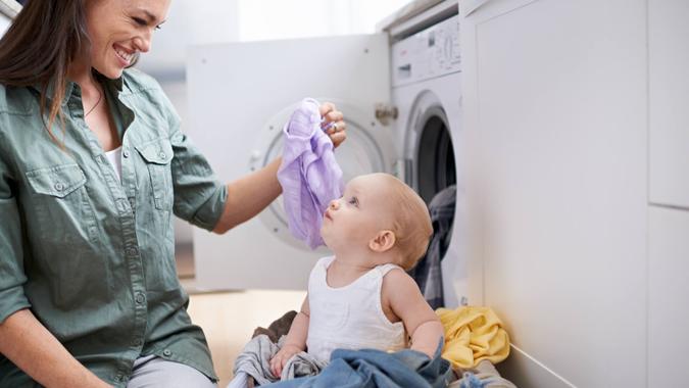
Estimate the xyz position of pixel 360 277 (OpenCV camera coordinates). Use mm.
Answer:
(30, 152, 1352)

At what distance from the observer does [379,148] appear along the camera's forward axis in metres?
2.42

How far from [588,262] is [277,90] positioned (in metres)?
1.57

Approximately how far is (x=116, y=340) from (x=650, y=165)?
2.98 feet

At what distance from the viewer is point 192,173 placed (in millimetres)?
1535

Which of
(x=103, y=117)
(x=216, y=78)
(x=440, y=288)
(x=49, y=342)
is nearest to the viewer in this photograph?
(x=49, y=342)

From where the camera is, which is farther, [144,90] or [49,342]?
[144,90]

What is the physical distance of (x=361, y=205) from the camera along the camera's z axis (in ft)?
4.48

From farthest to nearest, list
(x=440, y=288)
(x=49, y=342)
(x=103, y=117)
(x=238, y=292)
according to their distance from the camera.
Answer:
(x=238, y=292)
(x=440, y=288)
(x=103, y=117)
(x=49, y=342)

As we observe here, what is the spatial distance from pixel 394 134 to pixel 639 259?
147 centimetres

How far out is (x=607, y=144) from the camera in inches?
42.3

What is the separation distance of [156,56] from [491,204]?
2119 mm

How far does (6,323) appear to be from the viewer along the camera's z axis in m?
1.15

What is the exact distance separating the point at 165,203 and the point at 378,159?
1128 millimetres

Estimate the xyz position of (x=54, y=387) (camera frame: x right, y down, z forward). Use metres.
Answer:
(-0.45, 0.30, 1.16)

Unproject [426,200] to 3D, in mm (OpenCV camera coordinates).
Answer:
(252, 21, 2291)

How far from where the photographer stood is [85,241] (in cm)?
124

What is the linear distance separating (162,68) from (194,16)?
0.87ft

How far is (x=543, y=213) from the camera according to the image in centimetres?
129

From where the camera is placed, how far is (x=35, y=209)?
120cm

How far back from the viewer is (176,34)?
10.5 feet

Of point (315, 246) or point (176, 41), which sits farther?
point (176, 41)

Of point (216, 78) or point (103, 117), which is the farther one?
point (216, 78)
